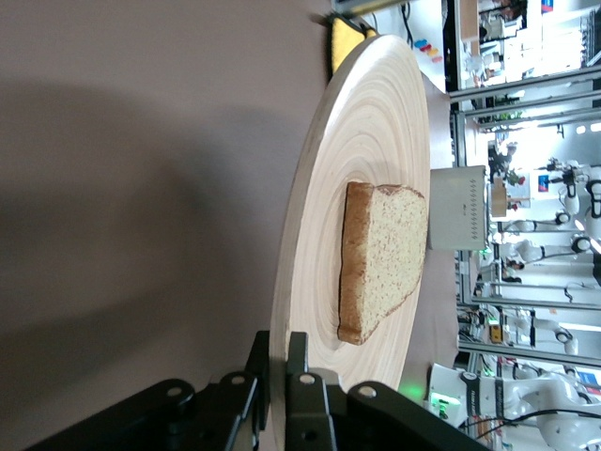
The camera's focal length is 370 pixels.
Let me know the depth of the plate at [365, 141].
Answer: 26.3 cm.
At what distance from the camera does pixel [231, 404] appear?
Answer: 10.3 cm.
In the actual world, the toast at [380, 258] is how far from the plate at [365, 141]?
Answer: 8.9 cm.
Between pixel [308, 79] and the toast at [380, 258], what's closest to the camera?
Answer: The toast at [380, 258].
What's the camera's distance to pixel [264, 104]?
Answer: 40.3 cm.
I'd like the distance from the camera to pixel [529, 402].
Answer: 103.1 cm.
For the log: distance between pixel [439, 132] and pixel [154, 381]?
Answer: 138.3 cm.
